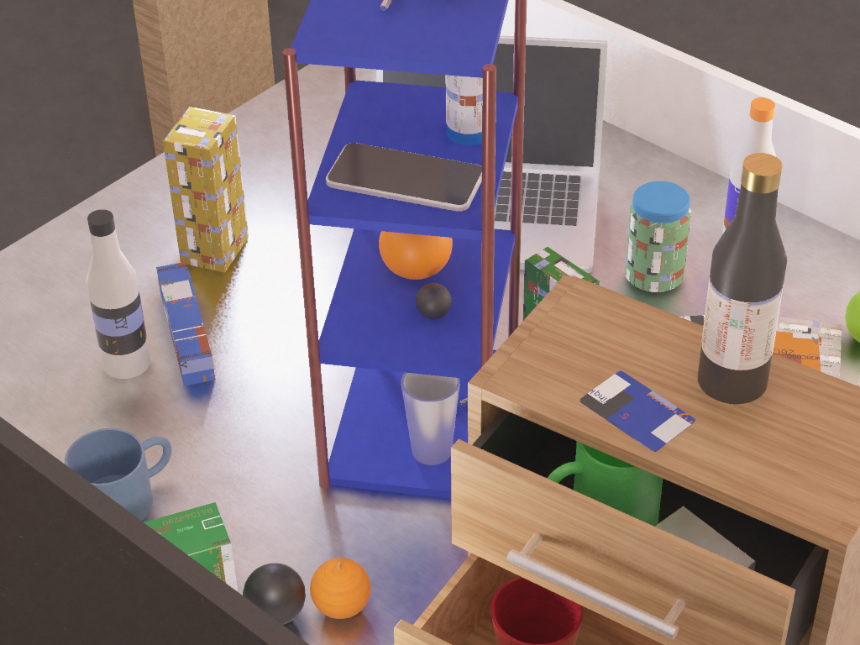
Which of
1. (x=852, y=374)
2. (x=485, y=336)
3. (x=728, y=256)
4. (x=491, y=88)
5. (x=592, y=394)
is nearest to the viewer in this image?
(x=728, y=256)

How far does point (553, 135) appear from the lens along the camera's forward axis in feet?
7.874

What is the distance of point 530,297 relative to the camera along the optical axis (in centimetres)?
205.6

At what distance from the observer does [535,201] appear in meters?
2.373

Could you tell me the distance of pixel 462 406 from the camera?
2.078 meters

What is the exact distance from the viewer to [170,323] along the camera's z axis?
7.066 feet

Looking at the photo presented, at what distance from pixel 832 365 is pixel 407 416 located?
0.541 meters

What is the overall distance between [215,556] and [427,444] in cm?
28.7

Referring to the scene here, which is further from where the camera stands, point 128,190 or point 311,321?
point 128,190

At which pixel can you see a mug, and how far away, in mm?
(117,462), 2000 mm

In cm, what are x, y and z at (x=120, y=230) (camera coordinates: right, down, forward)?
(-42.2, -12.6, 235.9)

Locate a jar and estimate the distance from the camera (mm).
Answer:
[658, 236], 2177 mm

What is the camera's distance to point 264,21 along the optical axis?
3457 millimetres

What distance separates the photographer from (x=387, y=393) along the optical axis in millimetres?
2097

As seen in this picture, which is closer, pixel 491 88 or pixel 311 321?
pixel 491 88

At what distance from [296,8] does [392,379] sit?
1992 mm

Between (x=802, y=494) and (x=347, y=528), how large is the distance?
0.690 metres

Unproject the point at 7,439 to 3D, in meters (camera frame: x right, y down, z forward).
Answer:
(-0.362, 0.100, 1.479)

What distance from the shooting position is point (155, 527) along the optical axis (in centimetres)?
185.1
